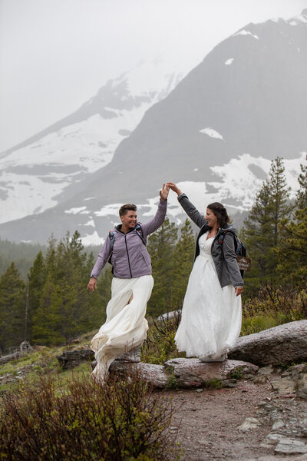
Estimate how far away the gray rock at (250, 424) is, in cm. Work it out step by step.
Endpoints: (237, 428), (260, 422)
Physical size ≈ 23.8 cm
Apparent size = √((260 − 237)² + (428 − 422)²) = 24 px
Focal length ≈ 390 px
Depth = focal length × physical size ÷ apparent size = 390 × 23.8 ÷ 24 = 386.8 cm
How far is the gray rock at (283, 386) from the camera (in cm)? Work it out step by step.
Endpoints: (271, 386), (295, 386)
Physical size ≈ 30.4 cm
Apparent size = 295 − 271 = 24 px
Depth = focal length × physical size ÷ apparent size = 390 × 30.4 ÷ 24 = 494.0 cm
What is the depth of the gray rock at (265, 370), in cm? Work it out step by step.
Endpoints: (257, 373), (273, 369)
Physical size ≈ 23.8 cm
Apparent size = √((273 − 257)² + (373 − 369)²) = 16 px
Depth = focal length × physical size ÷ apparent size = 390 × 23.8 ÷ 16 = 580.1 cm
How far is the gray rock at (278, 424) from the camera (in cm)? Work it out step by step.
Endpoints: (271, 429), (283, 421)
Physical size ≈ 13.9 cm
Apparent size = √((283 − 271)² + (429 − 421)²) = 14 px
Depth = focal length × physical size ÷ apparent size = 390 × 13.9 ÷ 14 = 387.2 cm
